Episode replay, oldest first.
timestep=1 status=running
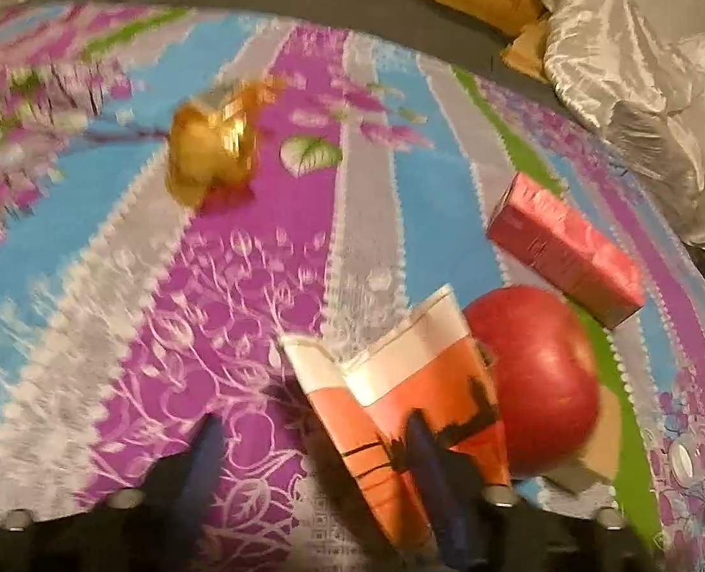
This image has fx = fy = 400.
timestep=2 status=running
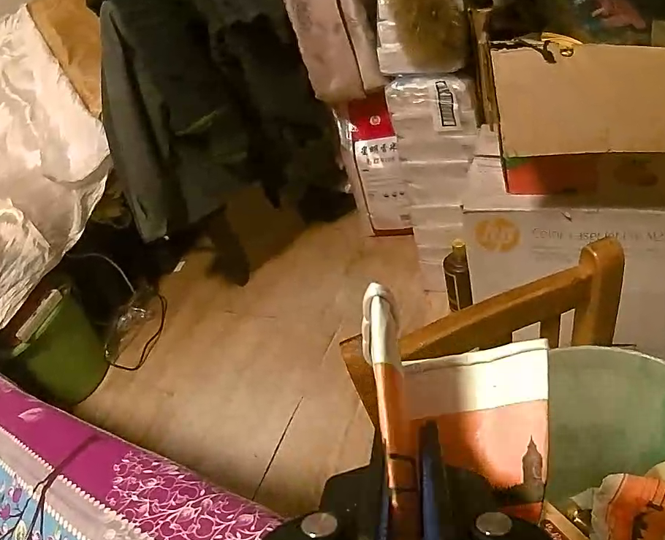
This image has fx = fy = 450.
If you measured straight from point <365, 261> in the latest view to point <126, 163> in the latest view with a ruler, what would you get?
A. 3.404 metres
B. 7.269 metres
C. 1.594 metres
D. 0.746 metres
D
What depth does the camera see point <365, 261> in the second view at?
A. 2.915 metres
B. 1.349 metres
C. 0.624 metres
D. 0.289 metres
B
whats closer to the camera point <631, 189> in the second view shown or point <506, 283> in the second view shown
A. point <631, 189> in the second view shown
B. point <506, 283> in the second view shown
A
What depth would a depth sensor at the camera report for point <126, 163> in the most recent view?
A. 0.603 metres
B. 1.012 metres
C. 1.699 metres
B
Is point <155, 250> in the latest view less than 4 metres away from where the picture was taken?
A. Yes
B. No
A
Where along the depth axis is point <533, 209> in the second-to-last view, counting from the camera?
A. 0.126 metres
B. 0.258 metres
B
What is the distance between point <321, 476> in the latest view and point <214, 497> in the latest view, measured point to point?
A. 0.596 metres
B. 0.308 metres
A
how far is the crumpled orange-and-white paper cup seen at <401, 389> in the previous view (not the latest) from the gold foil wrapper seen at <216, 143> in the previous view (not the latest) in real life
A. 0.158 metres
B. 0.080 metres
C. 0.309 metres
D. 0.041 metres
A
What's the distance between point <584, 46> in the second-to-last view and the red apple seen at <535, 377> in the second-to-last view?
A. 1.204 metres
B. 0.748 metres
A
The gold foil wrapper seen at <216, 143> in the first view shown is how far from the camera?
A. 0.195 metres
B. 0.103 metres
A
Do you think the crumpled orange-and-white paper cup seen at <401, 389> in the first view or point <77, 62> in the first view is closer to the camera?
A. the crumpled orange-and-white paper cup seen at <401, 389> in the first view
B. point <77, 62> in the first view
A
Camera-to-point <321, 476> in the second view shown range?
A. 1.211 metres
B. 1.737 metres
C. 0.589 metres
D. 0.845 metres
D
